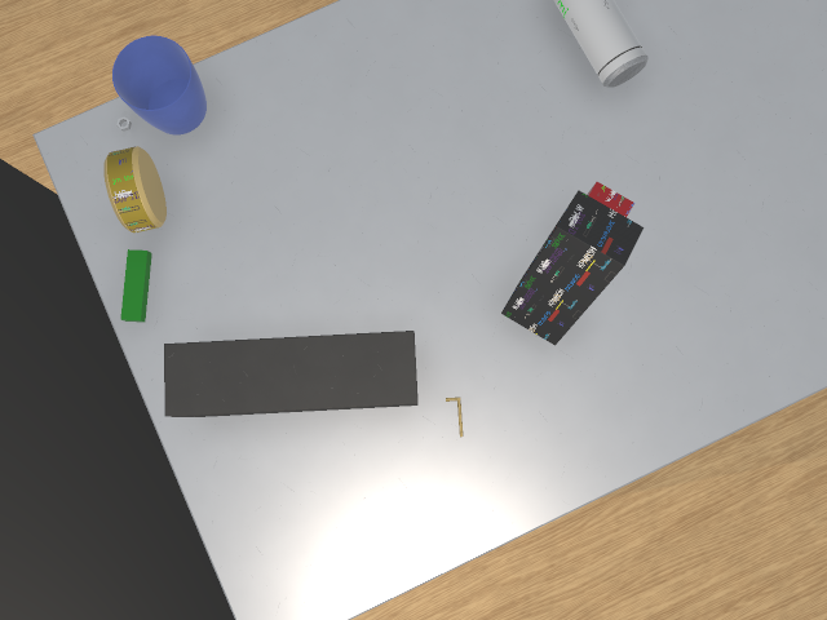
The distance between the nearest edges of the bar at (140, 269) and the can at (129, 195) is 0.8 in.
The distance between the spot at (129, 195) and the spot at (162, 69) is 6.6 in.
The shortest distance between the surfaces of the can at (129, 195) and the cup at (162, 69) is 1.1 in.
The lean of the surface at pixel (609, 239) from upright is 69°.
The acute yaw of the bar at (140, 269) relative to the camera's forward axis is 5°.
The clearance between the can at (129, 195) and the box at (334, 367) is 5.2 in.
